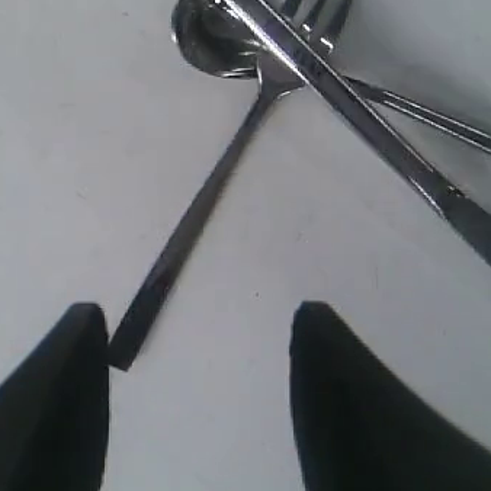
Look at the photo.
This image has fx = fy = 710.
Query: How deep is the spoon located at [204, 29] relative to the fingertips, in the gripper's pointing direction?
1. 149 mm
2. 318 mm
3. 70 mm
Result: 1
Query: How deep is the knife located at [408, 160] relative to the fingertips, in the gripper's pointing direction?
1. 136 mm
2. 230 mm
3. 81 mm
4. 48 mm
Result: 1
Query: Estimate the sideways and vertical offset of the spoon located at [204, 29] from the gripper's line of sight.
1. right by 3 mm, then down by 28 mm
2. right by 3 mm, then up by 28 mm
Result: 2
